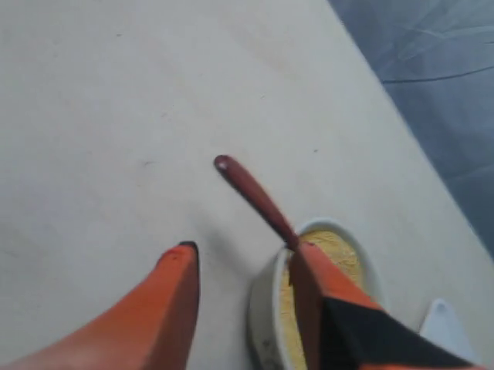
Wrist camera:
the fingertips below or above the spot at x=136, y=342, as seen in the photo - above
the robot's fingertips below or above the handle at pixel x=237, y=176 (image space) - below
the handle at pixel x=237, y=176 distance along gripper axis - 4.1 inches
